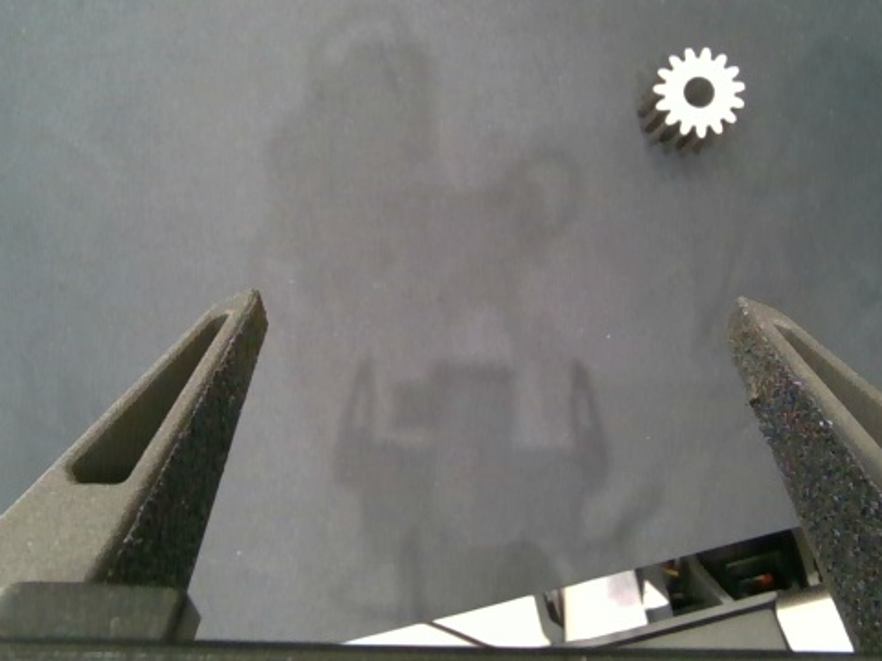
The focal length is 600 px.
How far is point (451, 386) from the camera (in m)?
0.300
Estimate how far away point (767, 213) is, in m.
0.302
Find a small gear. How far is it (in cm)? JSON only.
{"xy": [693, 100], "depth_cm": 29.3}
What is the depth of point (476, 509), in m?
0.297
